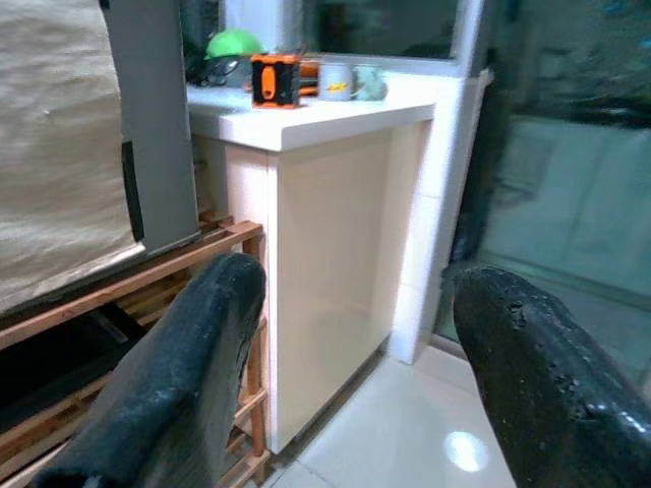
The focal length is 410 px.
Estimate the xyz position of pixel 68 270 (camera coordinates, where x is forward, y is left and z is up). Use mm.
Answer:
(416, 257, -33)

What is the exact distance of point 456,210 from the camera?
1060mm

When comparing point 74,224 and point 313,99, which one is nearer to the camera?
point 74,224

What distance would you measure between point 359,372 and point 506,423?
1153 millimetres

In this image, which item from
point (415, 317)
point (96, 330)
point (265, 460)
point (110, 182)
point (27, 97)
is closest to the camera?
point (27, 97)

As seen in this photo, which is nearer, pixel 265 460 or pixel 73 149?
pixel 73 149

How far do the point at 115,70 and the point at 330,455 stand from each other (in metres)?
0.89

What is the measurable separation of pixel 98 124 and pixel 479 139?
905 millimetres

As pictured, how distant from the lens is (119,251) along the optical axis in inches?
18.00

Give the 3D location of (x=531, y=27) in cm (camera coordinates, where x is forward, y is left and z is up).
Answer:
(90.8, -46.3, 46.8)

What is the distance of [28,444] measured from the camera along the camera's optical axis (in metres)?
0.48

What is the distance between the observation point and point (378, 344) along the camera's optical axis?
1.13m

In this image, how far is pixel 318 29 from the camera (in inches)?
42.66

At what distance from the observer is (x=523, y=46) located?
0.93 m

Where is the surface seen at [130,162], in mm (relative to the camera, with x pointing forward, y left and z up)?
(436, 204, 81)

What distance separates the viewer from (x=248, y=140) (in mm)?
590

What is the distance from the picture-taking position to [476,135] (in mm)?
1041

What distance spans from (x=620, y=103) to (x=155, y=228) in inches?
38.06

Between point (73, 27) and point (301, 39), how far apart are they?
826 mm

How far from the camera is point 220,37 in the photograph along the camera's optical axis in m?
0.97

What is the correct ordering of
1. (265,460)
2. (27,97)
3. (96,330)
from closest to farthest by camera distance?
(27,97)
(96,330)
(265,460)

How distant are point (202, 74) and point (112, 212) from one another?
62.1 cm

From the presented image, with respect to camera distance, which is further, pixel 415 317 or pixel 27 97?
pixel 415 317
